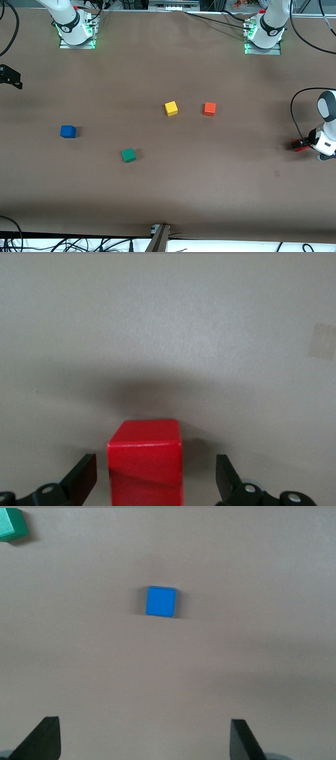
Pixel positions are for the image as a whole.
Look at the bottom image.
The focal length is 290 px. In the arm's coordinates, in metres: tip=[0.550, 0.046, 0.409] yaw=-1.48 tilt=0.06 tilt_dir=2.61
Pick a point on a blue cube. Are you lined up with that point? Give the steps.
Blue cube: at (161, 601)
Where the gripper would land: (167, 615)
Error right in the picture ≈ -0.009 m
Error up in the picture ≈ 0.034 m
Picture right, in the arm's axes = (cos(yaw), sin(yaw)) = (cos(-1.48), sin(-1.48)) = (0.091, -0.996)
Picture up, in the arm's axes = (-sin(yaw), cos(yaw)) = (0.996, 0.091)
Move = error right × picture right + error up × picture up = -0.009 × (0.091, -0.996) + 0.034 × (0.996, 0.091) = (0.033, 0.012) m
Goal = tip + move = (0.550, 0.046) + (0.033, 0.012) = (0.583, 0.058) m
Length of the move = √(0.033² + 0.012²) = 0.035 m
Lined up (within 0.02 m)? 0.035 ≥ 0.02, so no
